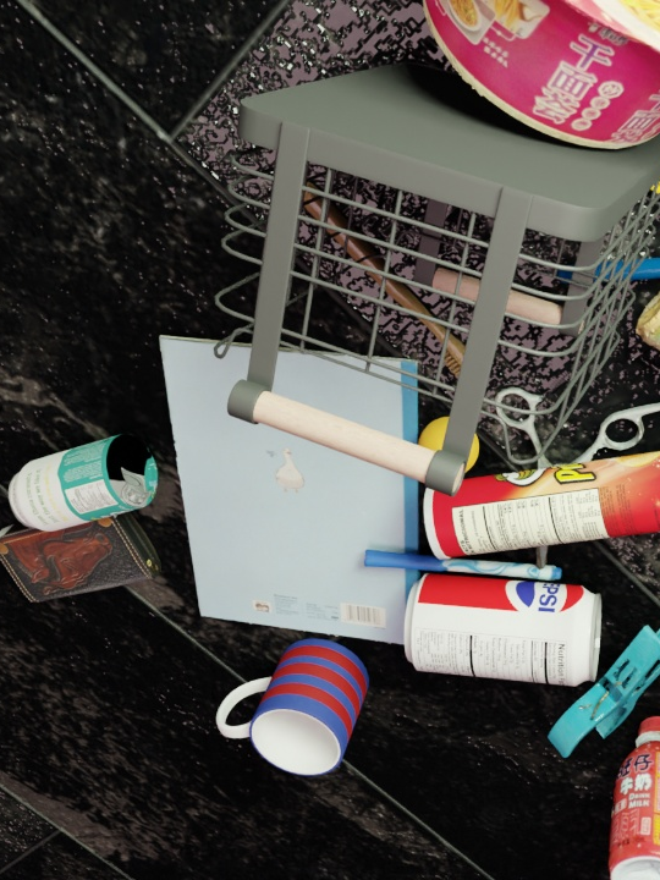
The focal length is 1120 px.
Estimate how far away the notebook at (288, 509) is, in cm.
81.3
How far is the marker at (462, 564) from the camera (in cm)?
80.4
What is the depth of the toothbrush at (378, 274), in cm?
69.8
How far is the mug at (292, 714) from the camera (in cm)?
88.6
